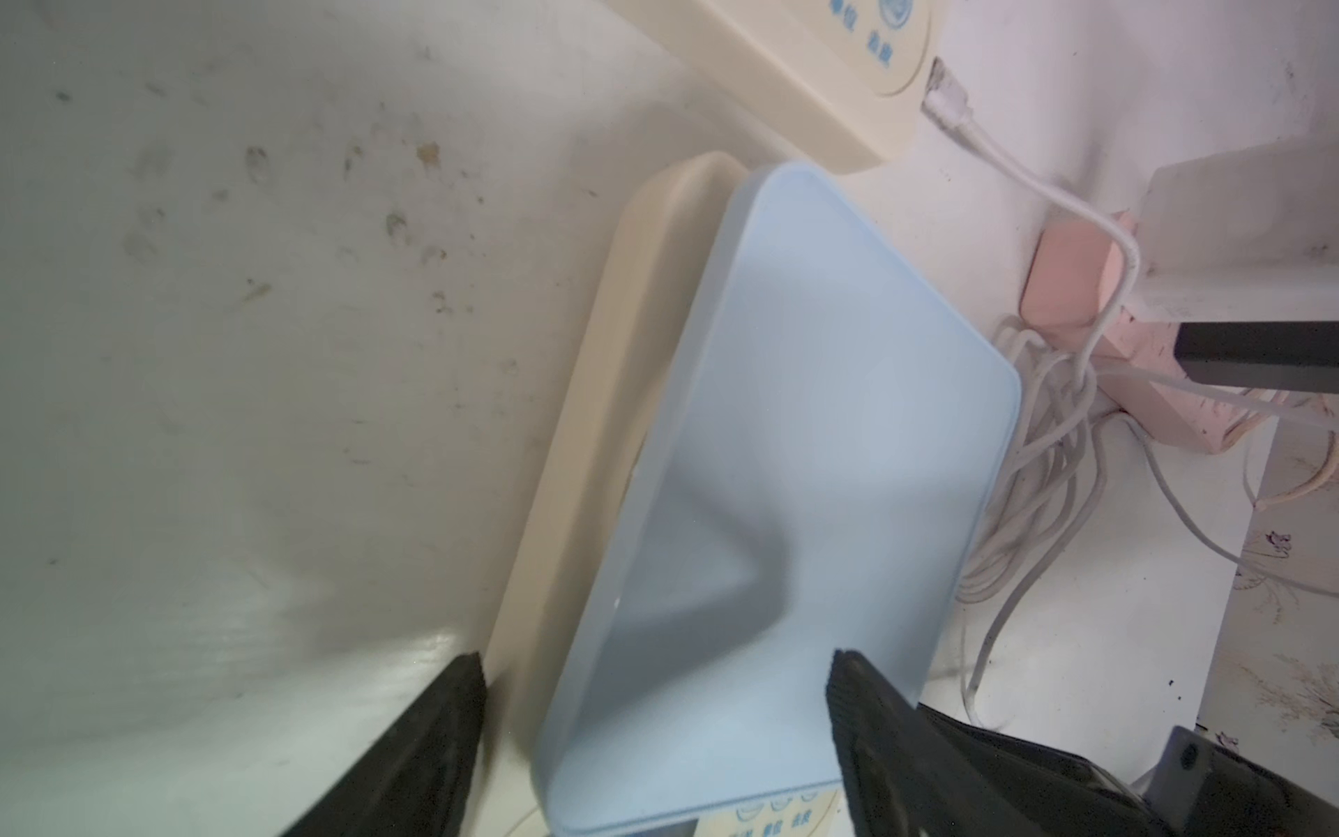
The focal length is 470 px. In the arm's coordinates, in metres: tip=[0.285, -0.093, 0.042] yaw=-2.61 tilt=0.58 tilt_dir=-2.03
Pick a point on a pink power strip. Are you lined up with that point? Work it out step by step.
Pink power strip: at (1076, 266)
Spot straight below the gripper: (599, 594)
Gap right in the picture ≈ 0.198 m
Gap up in the picture ≈ 0.086 m
Picture right, in the arm's axes = (cos(yaw), sin(yaw)) = (cos(-2.61), sin(-2.61)) = (-0.862, -0.507)
Picture up, in the arm's axes = (-sin(yaw), cos(yaw)) = (0.507, -0.862)
Move = gap right × picture right + gap up × picture up = 0.198 × (-0.862, -0.507) + 0.086 × (0.507, -0.862) = (-0.127, -0.175) m
New position = tip + move = (0.285, -0.093) + (-0.127, -0.175) = (0.158, -0.268) m
Distance to move = √((-0.127)² + (-0.175)²) = 0.216 m
Lined up (within 0.02 m)? 0.216 ≥ 0.02, so no
